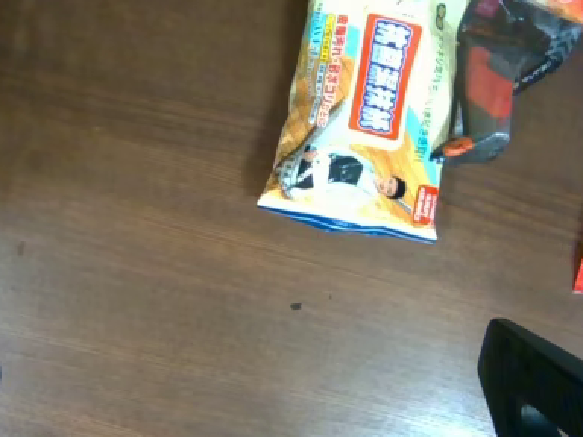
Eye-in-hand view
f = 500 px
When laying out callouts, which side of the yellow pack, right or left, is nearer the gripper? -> left
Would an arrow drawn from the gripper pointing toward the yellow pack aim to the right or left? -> right
